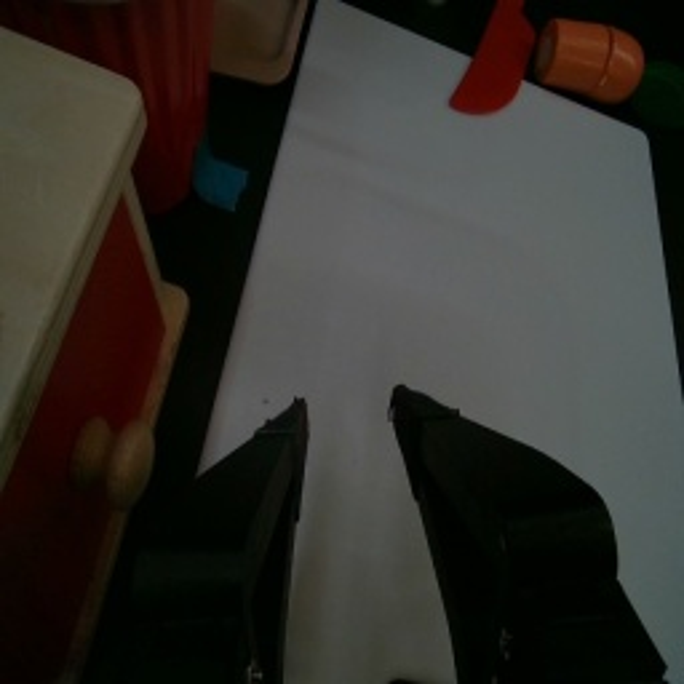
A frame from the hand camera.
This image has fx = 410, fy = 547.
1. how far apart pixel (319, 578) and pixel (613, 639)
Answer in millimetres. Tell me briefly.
Going straight from pixel (319, 578) to pixel (613, 639) covers 130 millimetres.
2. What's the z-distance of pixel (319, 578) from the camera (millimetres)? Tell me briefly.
The camera is separated from pixel (319, 578) by 177 millimetres.
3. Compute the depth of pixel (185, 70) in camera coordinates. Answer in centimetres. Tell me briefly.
Looking through the camera, pixel (185, 70) is about 16.0 centimetres away.
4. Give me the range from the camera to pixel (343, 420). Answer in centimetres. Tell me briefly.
Pixel (343, 420) appears at a camera distance of 19.8 centimetres.
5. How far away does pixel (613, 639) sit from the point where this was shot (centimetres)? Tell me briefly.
From the lens, pixel (613, 639) is about 6.5 centimetres away.
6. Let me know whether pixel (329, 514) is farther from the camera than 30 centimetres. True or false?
False.
